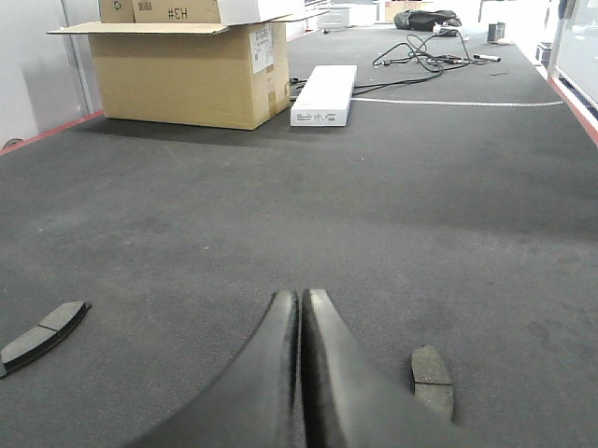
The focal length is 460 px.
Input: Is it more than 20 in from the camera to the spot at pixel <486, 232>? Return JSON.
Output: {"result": true}
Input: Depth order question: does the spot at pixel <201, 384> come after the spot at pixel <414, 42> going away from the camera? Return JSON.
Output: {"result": false}
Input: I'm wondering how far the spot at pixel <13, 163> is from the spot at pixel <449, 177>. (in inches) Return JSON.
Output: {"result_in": 35.3}
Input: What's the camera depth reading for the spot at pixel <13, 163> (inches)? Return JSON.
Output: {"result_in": 39.0}
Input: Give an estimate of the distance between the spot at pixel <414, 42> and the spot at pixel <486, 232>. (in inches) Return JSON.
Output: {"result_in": 79.8}
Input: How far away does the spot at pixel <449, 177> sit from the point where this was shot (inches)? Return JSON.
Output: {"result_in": 33.0}
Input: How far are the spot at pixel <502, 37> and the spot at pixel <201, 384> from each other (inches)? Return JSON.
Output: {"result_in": 93.8}
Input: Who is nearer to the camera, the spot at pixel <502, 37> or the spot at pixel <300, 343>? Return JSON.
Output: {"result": "spot at pixel <300, 343>"}
